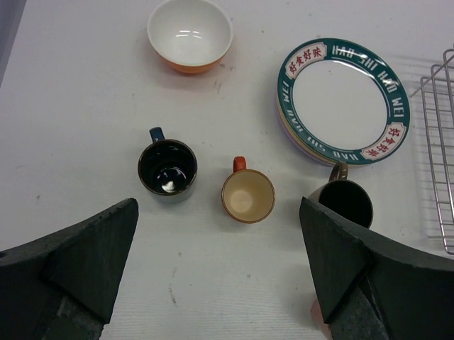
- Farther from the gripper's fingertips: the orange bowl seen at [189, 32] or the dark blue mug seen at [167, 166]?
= orange bowl
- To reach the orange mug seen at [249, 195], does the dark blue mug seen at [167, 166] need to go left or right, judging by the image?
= right
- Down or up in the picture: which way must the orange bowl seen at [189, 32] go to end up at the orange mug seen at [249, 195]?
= down
